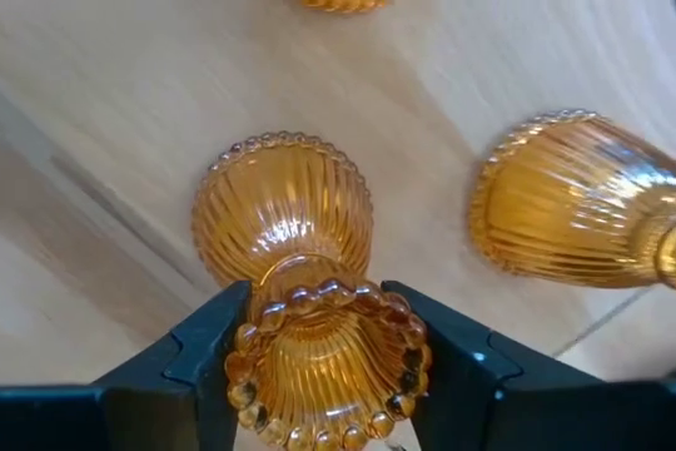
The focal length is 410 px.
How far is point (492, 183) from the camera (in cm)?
15.2
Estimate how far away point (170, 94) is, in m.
0.140
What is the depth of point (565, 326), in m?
0.188
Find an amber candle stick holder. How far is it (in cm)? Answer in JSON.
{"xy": [572, 214], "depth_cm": 13.1}
